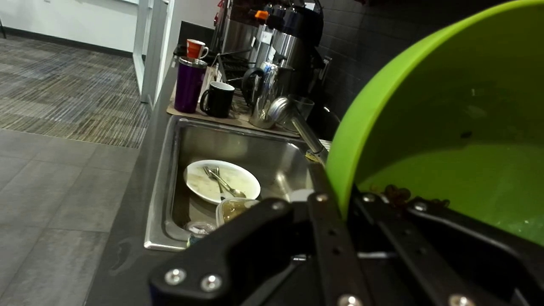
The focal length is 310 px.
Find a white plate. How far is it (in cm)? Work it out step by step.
Position in the image: (248, 180)
Edge pixels: (185, 182), (258, 182)
Apparent size = 258 - 185 = 73 px
True size ≈ 21.1 cm
Depth = focal length × true size / apparent size = 310 × 21.1 / 73 = 89.6 cm
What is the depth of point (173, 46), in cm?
228.5
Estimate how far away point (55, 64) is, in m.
3.778
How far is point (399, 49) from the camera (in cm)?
89.4
